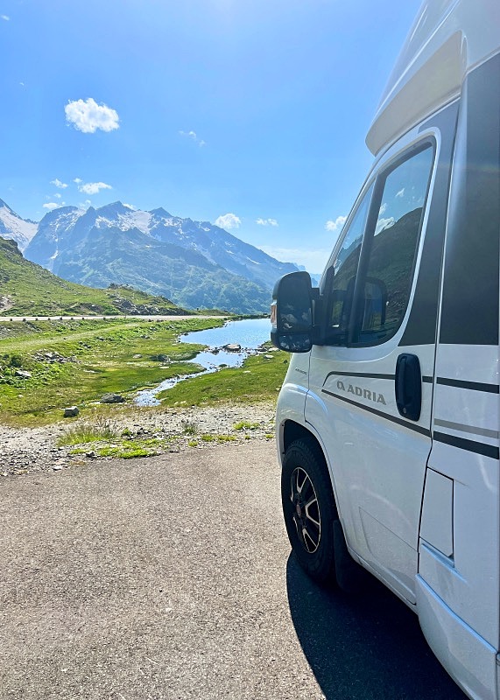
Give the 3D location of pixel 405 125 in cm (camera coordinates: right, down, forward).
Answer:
(103, -148, 289)

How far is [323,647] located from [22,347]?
47.3 metres

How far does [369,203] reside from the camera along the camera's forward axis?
329cm

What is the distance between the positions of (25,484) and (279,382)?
74.3 feet

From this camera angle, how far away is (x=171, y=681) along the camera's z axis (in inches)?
121

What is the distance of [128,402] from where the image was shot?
2730 centimetres

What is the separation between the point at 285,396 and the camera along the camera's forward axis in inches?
175

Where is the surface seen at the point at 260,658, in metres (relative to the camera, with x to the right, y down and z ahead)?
(0.08, 2.30, 3.26)

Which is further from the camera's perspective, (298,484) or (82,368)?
(82,368)

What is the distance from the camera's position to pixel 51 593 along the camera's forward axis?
167 inches

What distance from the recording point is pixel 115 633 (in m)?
3.61

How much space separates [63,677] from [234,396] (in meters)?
22.4

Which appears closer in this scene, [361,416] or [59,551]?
[361,416]

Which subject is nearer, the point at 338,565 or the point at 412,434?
the point at 412,434

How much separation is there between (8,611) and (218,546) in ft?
6.96

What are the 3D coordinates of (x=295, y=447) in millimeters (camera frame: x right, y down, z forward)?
(440, 944, 4223)

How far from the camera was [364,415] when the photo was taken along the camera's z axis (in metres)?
2.86

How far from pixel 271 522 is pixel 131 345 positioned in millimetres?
60367

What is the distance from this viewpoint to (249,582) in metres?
4.27

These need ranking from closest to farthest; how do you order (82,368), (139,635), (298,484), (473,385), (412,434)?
(473,385) → (412,434) → (139,635) → (298,484) → (82,368)

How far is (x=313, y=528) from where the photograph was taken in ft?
13.3

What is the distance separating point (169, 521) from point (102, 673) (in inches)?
104

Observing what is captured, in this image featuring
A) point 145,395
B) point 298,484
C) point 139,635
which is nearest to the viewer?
point 139,635
